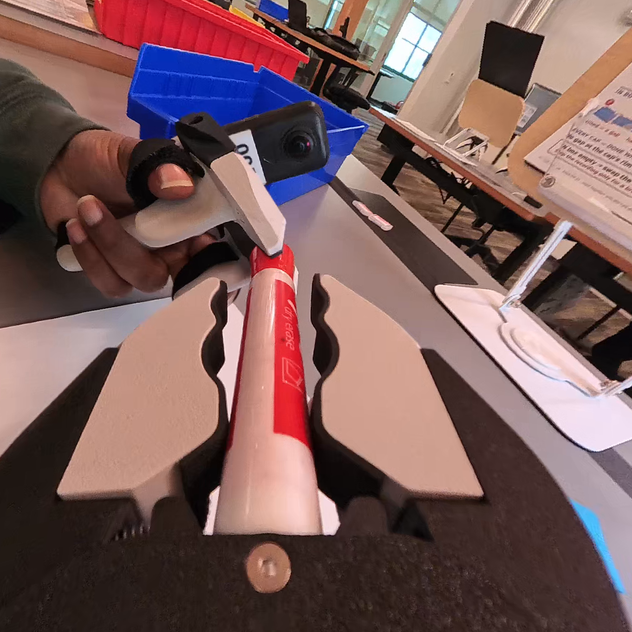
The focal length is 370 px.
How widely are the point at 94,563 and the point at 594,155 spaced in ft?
1.620

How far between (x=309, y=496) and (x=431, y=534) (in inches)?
0.74

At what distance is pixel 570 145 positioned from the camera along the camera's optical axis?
410 millimetres

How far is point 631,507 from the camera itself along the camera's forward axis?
342 millimetres

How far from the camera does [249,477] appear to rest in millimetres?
61

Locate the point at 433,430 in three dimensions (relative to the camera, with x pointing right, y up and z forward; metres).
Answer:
(0.022, -0.022, 0.077)

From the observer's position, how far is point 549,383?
434 mm

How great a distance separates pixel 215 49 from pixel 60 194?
671 millimetres

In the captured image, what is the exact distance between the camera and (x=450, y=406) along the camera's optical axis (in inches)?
3.25

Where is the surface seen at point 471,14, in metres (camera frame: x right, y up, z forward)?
(1.715, 3.437, 4.440)

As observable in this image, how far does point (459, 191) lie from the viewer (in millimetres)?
1903

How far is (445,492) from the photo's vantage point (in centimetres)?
6.6

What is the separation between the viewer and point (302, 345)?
11.69 inches

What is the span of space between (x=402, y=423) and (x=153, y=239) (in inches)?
5.01

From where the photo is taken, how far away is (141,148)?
0.157m

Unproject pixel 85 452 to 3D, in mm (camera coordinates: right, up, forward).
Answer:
(-43, -25, 64)

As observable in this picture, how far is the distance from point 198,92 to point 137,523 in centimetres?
57.6

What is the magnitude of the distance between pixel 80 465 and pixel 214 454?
0.078 ft
